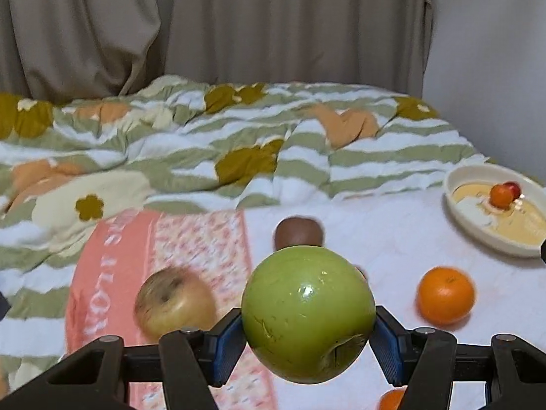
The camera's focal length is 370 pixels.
Question: teleop here, will the green apple at column 307, row 307 fit between the pads at 0.061 metres open?
[A] Yes
[B] No
Answer: A

